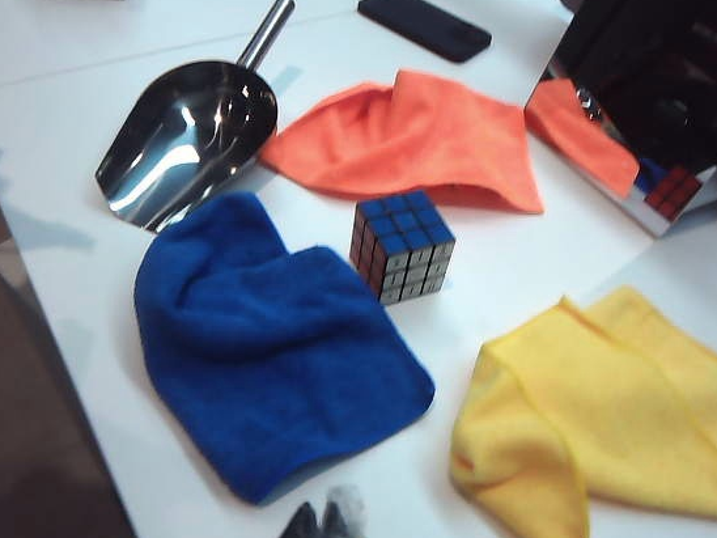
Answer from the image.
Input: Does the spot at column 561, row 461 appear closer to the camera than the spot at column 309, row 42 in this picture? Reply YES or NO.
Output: YES
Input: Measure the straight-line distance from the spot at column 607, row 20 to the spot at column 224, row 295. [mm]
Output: Approximately 428 millimetres
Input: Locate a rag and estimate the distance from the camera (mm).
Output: column 272, row 342, 391 millimetres
